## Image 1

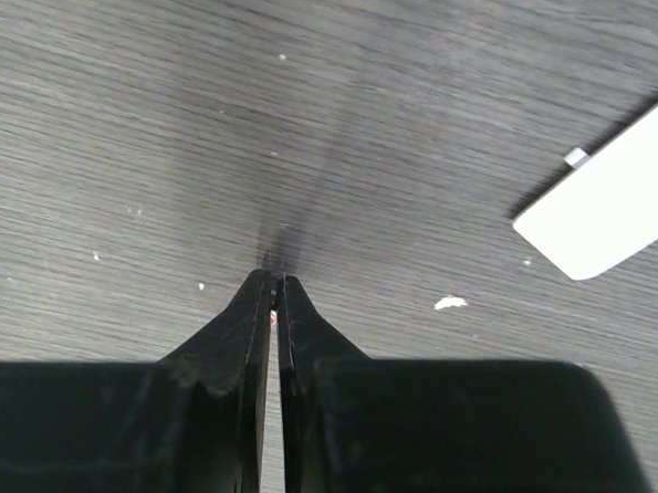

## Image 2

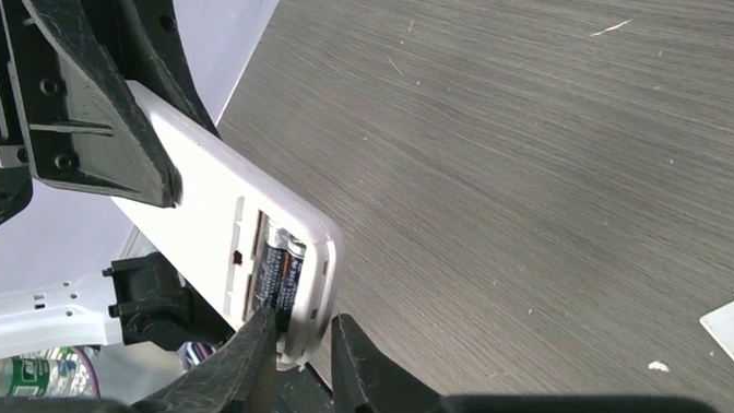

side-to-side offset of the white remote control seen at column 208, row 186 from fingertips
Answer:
30 mm left
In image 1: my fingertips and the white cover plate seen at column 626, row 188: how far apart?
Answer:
103 mm
